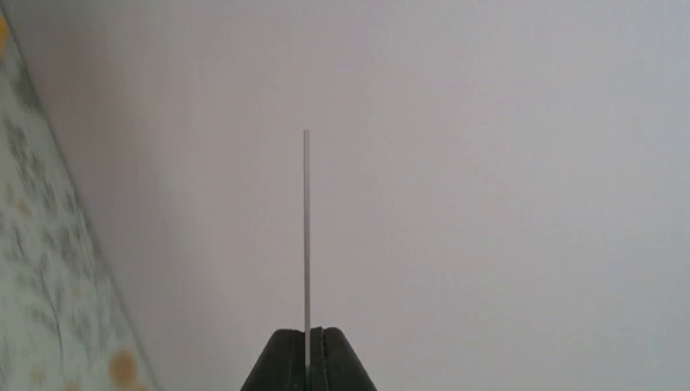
Can you estimate how far the surface at [143, 5] is from the surface at [258, 157]? Answer in m. Digits only.
0.18

What depth would a depth sensor at the camera report for the surface at [17, 274]? Answer in m. Digits only.
0.42

what is distance of the surface at [160, 216] to the camera
Answer in m. Digits only.
0.50

